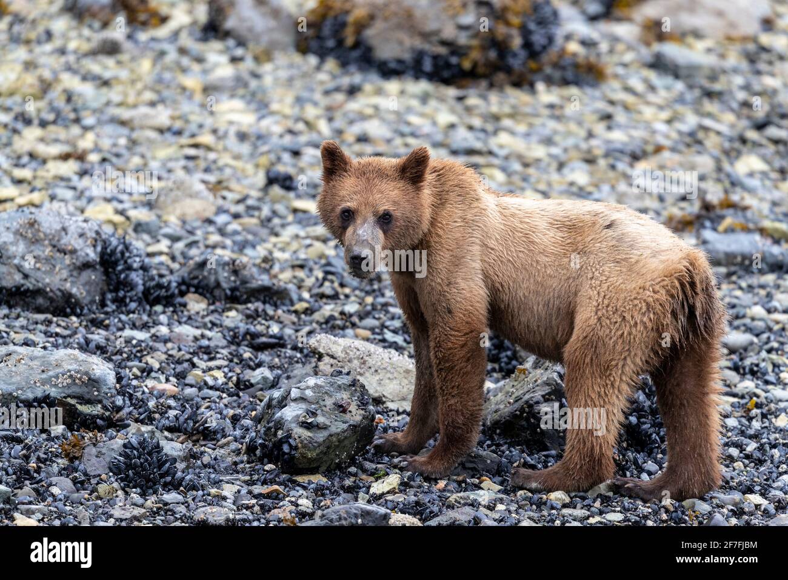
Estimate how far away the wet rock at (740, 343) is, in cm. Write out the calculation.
Edge pixels: (724, 345), (755, 337)
Physical span ~ 33.9 cm
Span in pixels = sqrt((755 - 724)**2 + (345 - 337)**2) = 32 px
Focal length ~ 920 px
Depth = focal length * physical span / span in pixels = 920 * 33.9 / 32 = 974.6 cm
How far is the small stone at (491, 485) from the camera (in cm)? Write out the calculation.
Edge pixels: (481, 482), (498, 491)
Physical span ~ 14.6 cm
Span in pixels = sqrt((498 - 481)**2 + (491 - 482)**2) = 19 px
Depth = focal length * physical span / span in pixels = 920 * 14.6 / 19 = 706.9 cm
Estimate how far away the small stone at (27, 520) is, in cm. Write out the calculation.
Edge pixels: (14, 519), (39, 524)
Physical span ~ 15.9 cm
Span in pixels = sqrt((39 - 14)**2 + (524 - 519)**2) = 25 px
Depth = focal length * physical span / span in pixels = 920 * 15.9 / 25 = 585.1 cm
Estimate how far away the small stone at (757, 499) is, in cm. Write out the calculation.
Edge pixels: (743, 497), (768, 502)
Physical span ~ 19.1 cm
Span in pixels = sqrt((768 - 743)**2 + (502 - 497)**2) = 25 px
Depth = focal length * physical span / span in pixels = 920 * 19.1 / 25 = 702.9 cm
